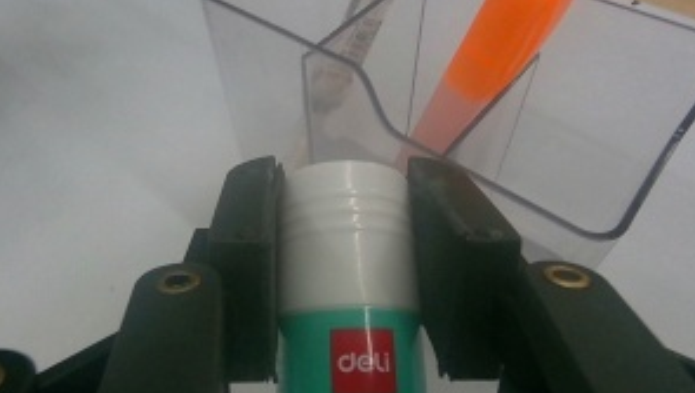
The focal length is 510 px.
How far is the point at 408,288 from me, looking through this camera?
0.089 metres
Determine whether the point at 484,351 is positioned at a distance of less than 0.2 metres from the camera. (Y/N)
Y
